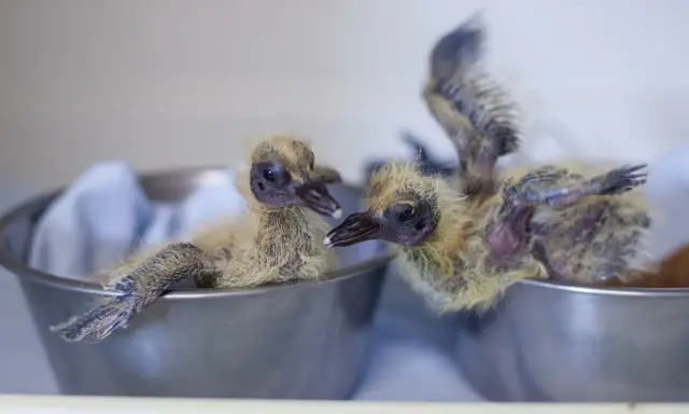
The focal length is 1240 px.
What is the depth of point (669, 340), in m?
0.42
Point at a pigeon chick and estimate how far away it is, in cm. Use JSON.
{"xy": [502, 231], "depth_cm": 44.9}
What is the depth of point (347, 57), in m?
0.62
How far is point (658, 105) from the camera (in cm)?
61.9
